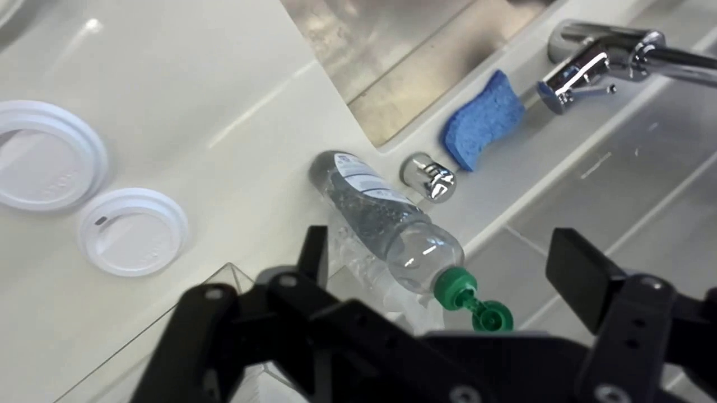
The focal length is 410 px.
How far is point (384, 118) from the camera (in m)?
0.536
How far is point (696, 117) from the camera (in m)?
0.429
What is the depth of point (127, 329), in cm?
43.4
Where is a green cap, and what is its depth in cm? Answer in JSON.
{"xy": [456, 283], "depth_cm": 28.1}
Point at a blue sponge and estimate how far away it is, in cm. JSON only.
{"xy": [486, 118], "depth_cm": 49.5}
